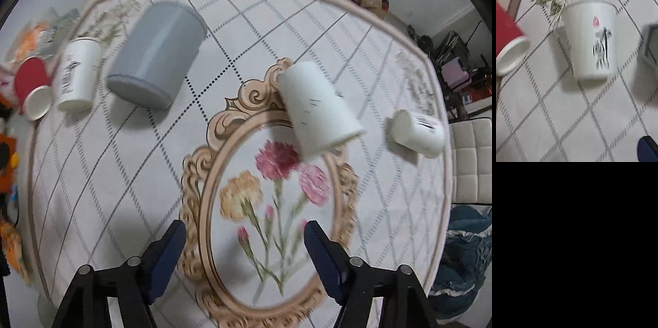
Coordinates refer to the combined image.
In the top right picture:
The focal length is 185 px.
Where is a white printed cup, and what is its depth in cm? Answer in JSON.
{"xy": [593, 42], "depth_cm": 20.0}
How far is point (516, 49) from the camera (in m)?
0.247
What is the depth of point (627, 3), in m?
0.263
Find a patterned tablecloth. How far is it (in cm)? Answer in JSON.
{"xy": [560, 150], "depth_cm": 24.6}
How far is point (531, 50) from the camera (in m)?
0.273
